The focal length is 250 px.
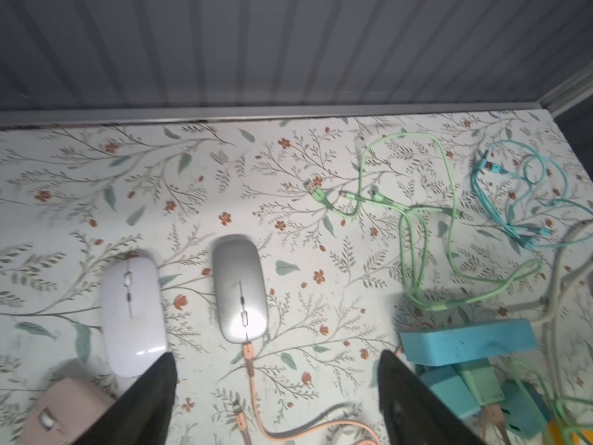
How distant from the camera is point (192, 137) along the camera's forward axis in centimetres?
34.5

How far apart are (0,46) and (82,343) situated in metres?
0.31

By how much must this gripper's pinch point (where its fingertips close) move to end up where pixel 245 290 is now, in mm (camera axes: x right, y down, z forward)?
(-49, 21, 180)

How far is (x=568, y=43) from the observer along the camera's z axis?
0.48 meters

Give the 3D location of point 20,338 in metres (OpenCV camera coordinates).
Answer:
(-0.274, 0.108, 0.224)

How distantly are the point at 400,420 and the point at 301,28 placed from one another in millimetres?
379

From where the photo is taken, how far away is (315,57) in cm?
36.4

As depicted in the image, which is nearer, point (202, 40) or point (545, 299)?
point (202, 40)

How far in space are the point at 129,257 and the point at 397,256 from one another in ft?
1.15

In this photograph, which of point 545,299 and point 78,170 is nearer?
point 78,170

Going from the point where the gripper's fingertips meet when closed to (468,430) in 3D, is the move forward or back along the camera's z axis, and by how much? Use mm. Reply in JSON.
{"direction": "back", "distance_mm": 30}

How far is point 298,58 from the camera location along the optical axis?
35.9cm

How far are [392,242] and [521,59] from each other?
414 mm

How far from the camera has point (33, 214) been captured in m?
0.26

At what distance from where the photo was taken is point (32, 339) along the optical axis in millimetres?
227

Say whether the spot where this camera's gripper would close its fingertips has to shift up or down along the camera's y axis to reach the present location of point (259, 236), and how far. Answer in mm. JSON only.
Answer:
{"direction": "up", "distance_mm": 33}

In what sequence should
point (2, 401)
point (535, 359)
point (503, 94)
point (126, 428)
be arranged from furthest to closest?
1. point (503, 94)
2. point (535, 359)
3. point (2, 401)
4. point (126, 428)

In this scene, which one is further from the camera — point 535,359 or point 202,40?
point 535,359

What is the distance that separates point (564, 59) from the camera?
1.683ft

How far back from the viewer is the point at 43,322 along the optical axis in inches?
9.19

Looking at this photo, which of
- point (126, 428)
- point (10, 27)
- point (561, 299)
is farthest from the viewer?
point (561, 299)

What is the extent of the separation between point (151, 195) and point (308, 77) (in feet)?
0.94

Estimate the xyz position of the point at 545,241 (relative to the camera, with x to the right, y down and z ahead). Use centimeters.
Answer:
(41.3, 3.0, 45.5)

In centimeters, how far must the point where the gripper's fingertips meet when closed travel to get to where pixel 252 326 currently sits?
18.8

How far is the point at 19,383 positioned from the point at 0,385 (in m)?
0.01

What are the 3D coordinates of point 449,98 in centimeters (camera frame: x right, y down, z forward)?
(30.9, -23.6, 53.6)

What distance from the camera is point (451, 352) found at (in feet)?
0.94
